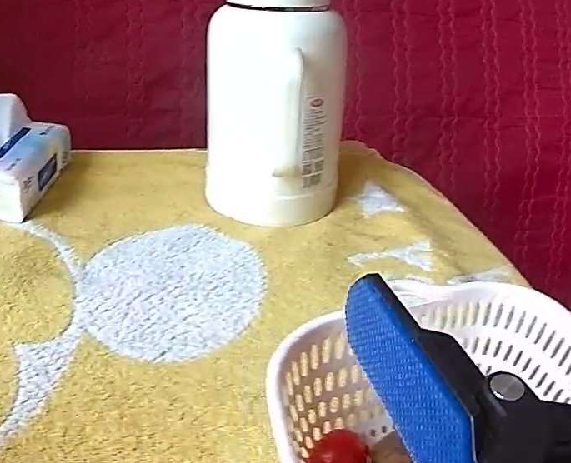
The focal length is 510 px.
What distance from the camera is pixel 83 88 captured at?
0.89 metres

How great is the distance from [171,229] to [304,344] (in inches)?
9.02

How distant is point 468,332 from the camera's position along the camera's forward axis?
271 millimetres

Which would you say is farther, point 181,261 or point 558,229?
point 558,229

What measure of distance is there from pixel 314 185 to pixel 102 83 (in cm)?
61.6

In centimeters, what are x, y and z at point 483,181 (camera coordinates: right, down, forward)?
(41.1, -8.3, 100.0)

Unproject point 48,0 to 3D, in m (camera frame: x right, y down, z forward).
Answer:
(-0.440, -0.440, 0.829)

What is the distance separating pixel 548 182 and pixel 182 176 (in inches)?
33.50

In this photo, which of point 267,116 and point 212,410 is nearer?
point 212,410

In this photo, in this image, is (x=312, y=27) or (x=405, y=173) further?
(x=405, y=173)

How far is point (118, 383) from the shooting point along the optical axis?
0.908 feet

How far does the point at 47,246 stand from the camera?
0.38 meters

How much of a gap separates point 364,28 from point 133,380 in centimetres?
82.6

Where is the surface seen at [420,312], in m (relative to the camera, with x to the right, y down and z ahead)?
(0.071, 0.043, 0.257)

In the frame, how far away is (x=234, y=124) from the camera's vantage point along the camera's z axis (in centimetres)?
42.5

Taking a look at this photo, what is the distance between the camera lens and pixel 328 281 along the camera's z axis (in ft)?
1.25

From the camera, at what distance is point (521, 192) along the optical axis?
3.323 feet

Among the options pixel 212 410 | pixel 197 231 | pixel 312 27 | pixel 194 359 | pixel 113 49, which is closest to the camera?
pixel 212 410

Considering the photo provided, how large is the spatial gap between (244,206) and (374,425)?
0.801 ft

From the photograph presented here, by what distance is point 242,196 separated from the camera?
1.471 feet

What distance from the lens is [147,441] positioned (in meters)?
0.25

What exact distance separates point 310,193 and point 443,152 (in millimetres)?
614

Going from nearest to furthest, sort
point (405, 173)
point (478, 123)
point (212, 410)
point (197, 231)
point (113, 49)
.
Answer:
1. point (212, 410)
2. point (197, 231)
3. point (405, 173)
4. point (113, 49)
5. point (478, 123)
